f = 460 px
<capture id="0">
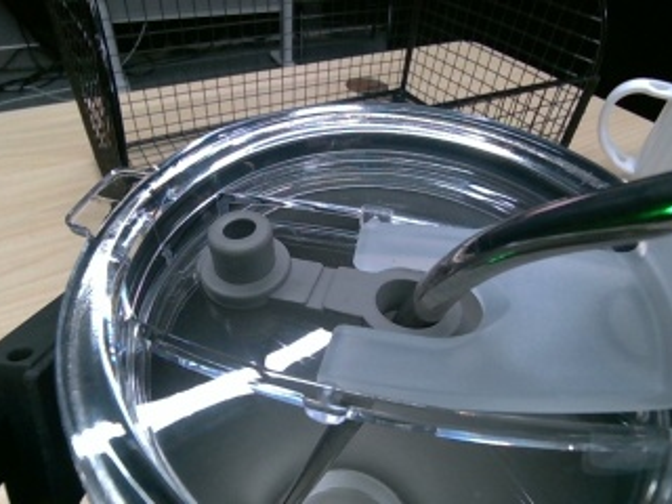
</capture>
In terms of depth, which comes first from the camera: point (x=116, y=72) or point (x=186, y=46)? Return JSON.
{"result": "point (x=116, y=72)"}
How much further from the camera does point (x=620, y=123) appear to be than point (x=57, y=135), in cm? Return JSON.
{"result_cm": 10.8}
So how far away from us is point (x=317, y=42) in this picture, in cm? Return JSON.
{"result_cm": 234.2}
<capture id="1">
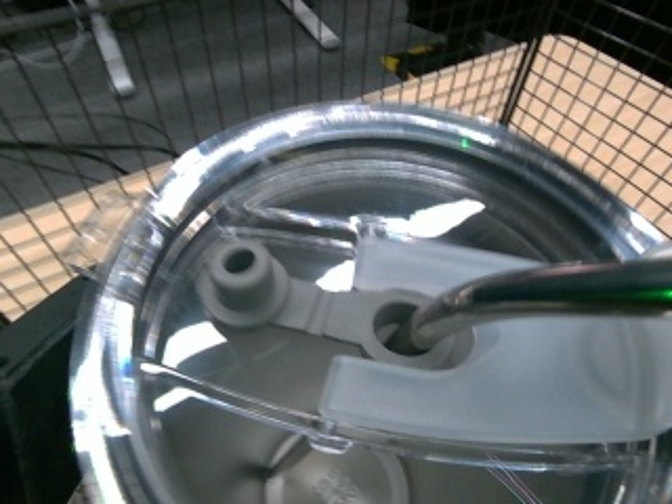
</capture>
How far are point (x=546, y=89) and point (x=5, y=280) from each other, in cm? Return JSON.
{"result_cm": 45.7}
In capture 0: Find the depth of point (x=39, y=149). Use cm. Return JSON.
{"result_cm": 37.6}
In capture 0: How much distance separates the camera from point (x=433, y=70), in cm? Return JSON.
{"result_cm": 57.8}
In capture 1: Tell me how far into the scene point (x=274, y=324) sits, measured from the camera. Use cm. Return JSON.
{"result_cm": 8.8}
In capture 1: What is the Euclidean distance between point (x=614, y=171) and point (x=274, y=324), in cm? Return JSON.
{"result_cm": 35.3}
